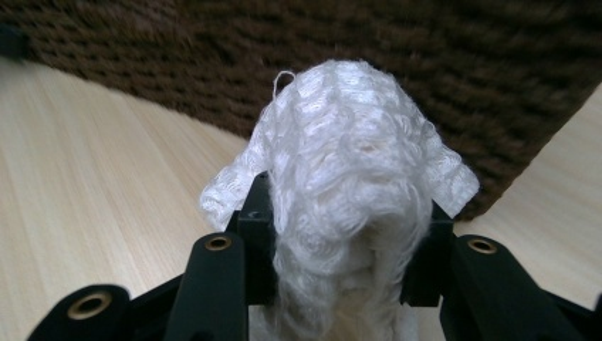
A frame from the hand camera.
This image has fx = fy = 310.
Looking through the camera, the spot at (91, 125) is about 21.4 cm away.
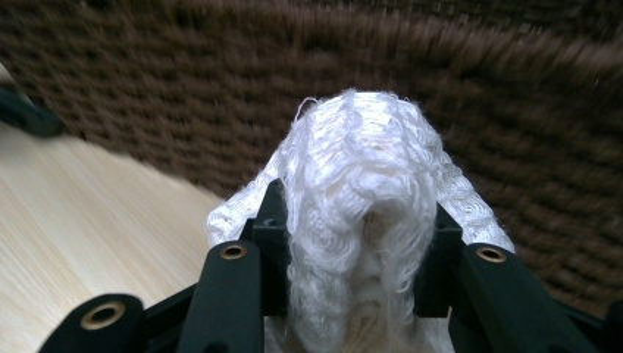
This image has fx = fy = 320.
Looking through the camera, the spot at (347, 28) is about 9.9 cm away.
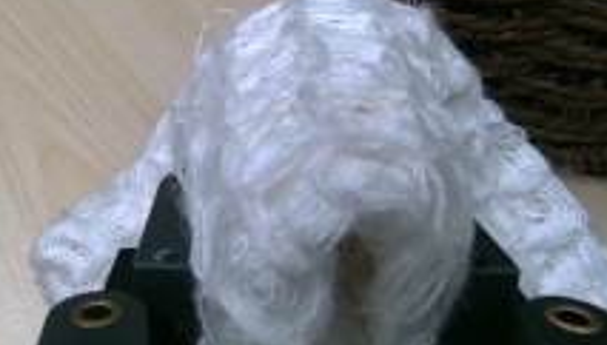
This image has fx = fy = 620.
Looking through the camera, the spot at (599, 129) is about 17.5 cm away.
